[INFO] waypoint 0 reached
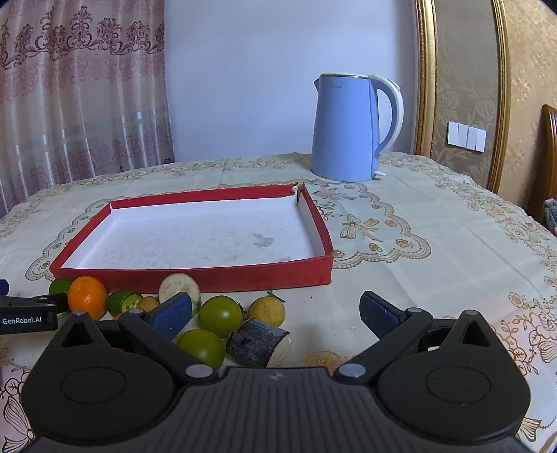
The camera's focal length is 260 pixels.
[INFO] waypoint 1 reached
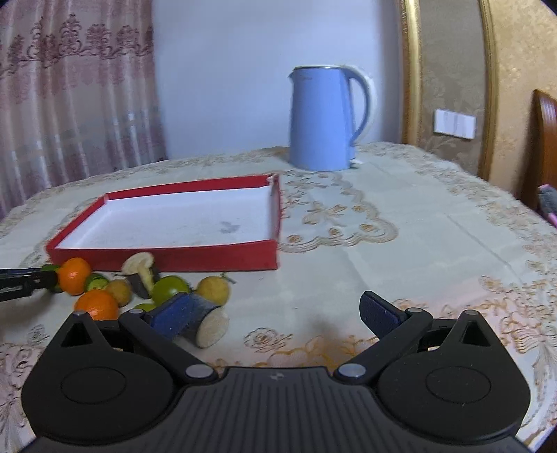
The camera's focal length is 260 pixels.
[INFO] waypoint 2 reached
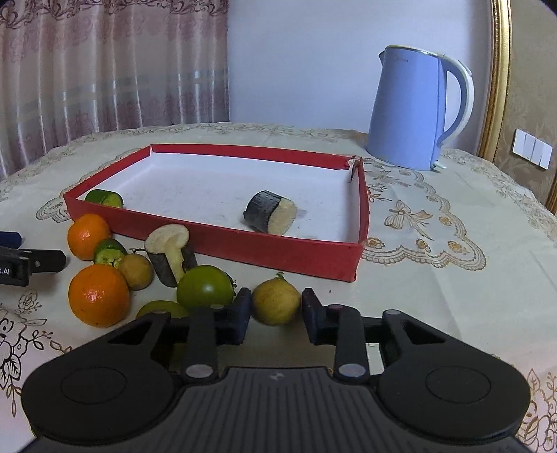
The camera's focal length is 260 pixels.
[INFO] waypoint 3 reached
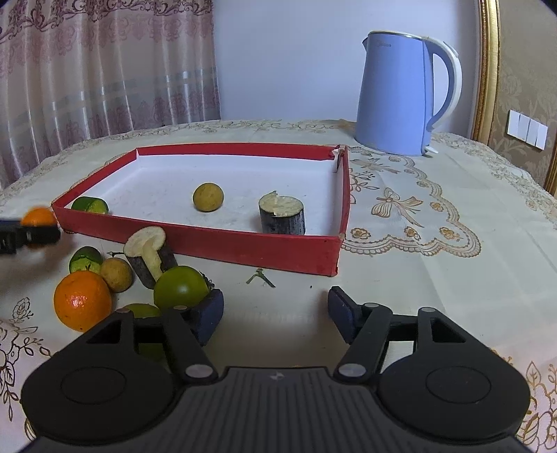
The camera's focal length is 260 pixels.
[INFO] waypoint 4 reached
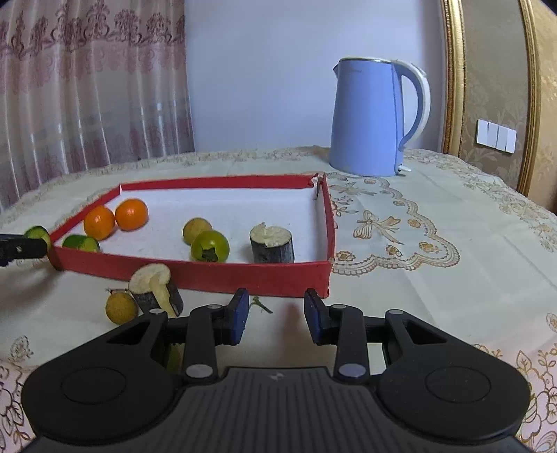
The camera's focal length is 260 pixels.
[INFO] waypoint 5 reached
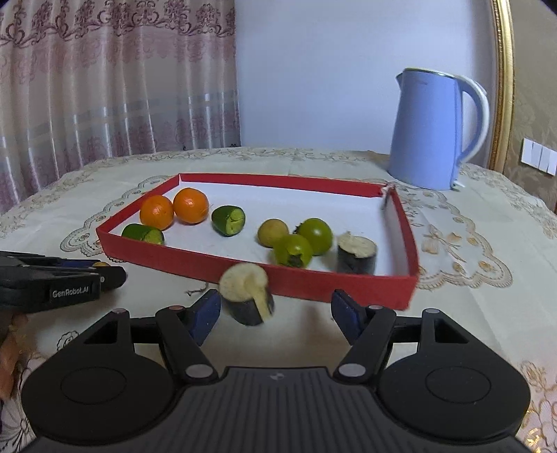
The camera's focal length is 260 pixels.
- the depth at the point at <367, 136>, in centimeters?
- 104.6 cm
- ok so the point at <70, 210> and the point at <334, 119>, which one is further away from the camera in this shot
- the point at <334, 119>
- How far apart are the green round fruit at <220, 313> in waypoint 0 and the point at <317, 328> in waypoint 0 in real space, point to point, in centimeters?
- 8.1 cm
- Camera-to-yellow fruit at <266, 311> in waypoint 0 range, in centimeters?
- 19.6 cm
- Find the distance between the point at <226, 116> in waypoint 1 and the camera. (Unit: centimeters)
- 118.0 cm
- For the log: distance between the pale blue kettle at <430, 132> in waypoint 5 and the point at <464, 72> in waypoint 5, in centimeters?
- 66.8 cm
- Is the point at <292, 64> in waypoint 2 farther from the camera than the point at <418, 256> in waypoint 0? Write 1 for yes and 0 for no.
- 1
